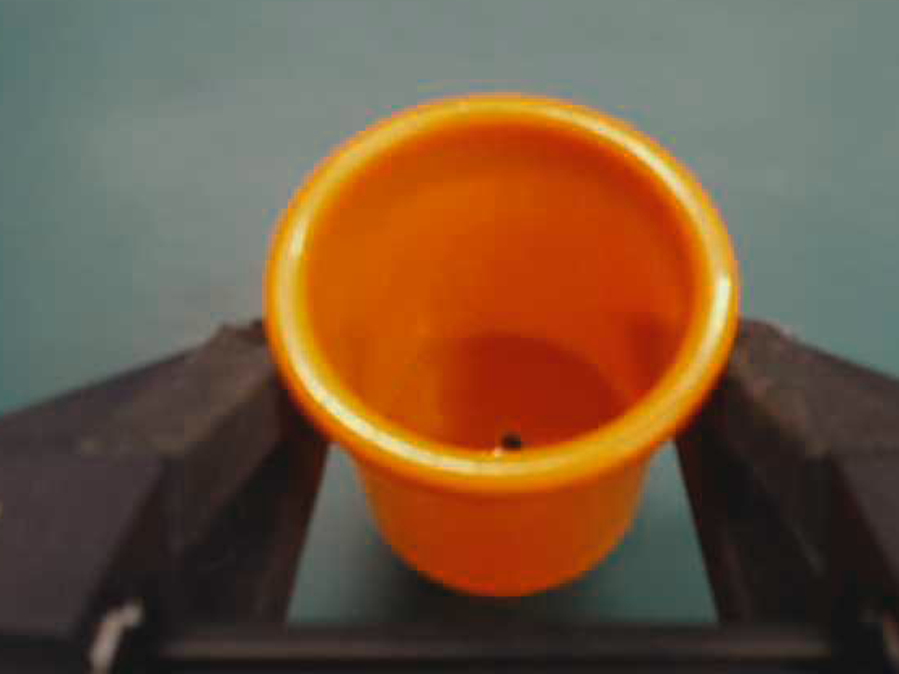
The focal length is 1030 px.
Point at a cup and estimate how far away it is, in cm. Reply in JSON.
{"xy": [503, 282], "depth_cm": 15.5}
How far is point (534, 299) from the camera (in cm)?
15.7
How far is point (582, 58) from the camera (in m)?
0.230
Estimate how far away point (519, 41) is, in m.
0.233
